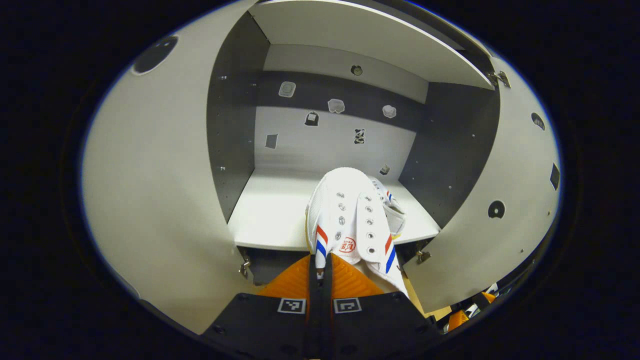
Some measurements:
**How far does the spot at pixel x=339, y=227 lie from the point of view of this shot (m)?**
0.17 m

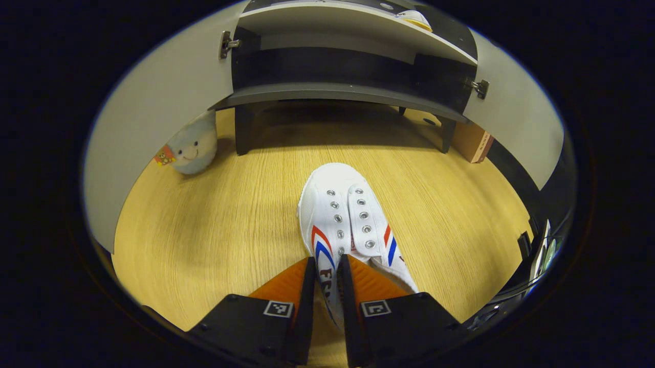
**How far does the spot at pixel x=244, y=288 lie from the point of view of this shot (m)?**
0.12 m

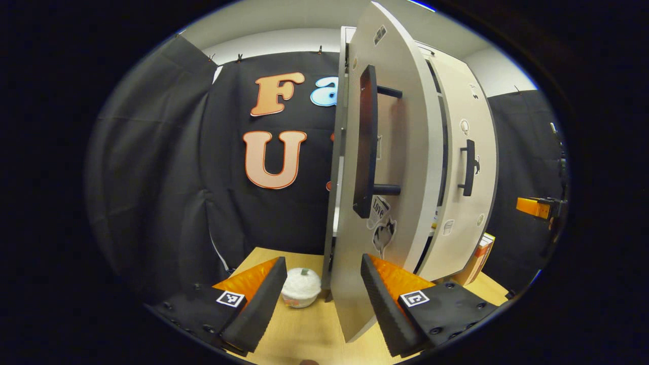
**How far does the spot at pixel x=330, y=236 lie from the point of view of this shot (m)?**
0.36 m

